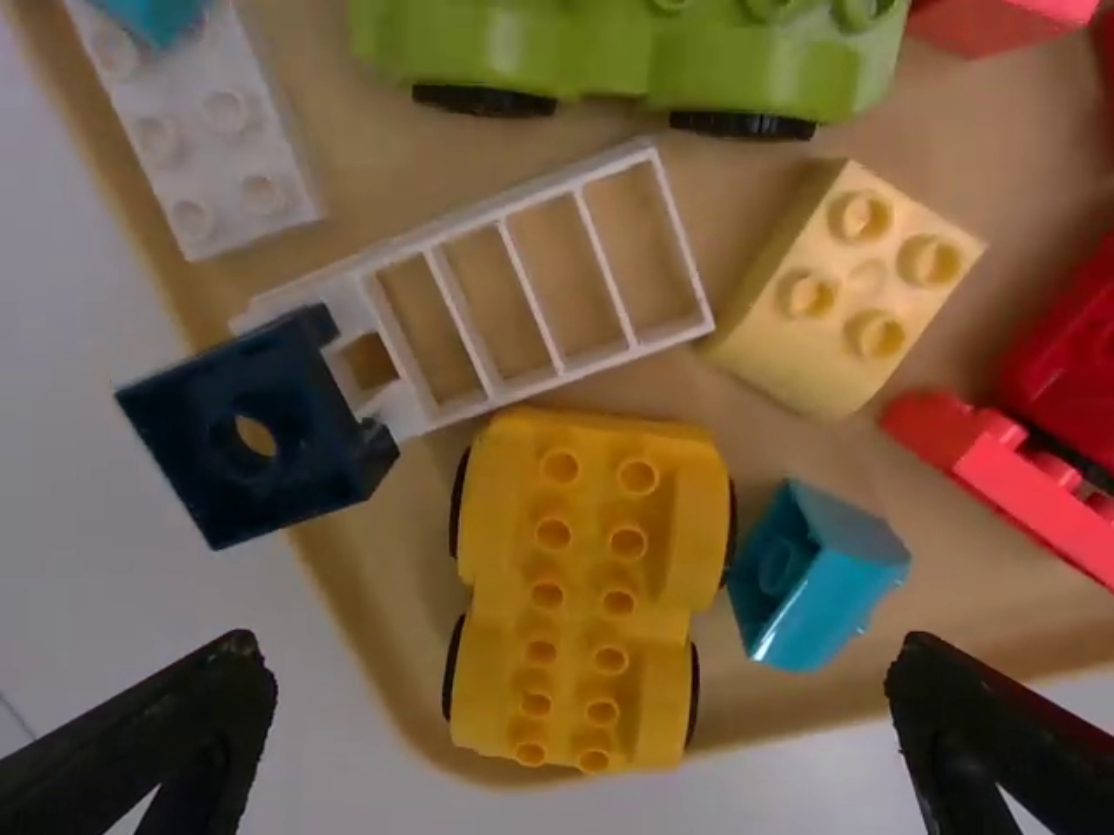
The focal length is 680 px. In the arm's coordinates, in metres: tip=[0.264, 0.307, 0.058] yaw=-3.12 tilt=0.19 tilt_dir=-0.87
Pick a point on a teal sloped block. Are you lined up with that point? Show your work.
Teal sloped block: at (813, 574)
Where the gripper would land: (605, 509)
Gap right in the image ≈ 0.045 m
Gap up in the image ≈ -0.014 m
Image right, in the arm's axes = (cos(yaw), sin(yaw)) = (cos(-3.12), sin(-3.12)) = (-1.000, -0.022)
Image up, in the arm's axes = (-sin(yaw), cos(yaw)) = (0.022, -1.000)
Move = gap right × image right + gap up × image up = 0.045 × (-1.000, -0.022) + (-0.014) × (0.022, -1.000) = (-0.045, 0.013) m
New position = tip + move = (0.264, 0.307) + (-0.045, 0.013) = (0.219, 0.320) m
Distance to move = √((-0.045)² + 0.013²) = 0.047 m
Lined up (within 0.02 m)? 0.047 ≥ 0.02, so no
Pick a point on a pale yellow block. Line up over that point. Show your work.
Pale yellow block: at (845, 287)
Where the gripper would land: (605, 509)
Gap right in the image ≈ 0.045 m
Gap up in the image ≈ 0.047 m
Image right, in the arm's axes = (cos(yaw), sin(yaw)) = (cos(-3.12), sin(-3.12)) = (-1.000, -0.022)
Image up, in the arm's axes = (-sin(yaw), cos(yaw)) = (0.022, -1.000)
Move = gap right × image right + gap up × image up = 0.045 × (-1.000, -0.022) + 0.047 × (0.022, -1.000) = (-0.044, -0.048) m
New position = tip + move = (0.264, 0.307) + (-0.044, -0.048) = (0.220, 0.259) m
Distance to move = √((-0.044)² + (-0.048)²) = 0.065 m
Lined up before the move (within 0.02 m)? 0.065 ≥ 0.02, so no
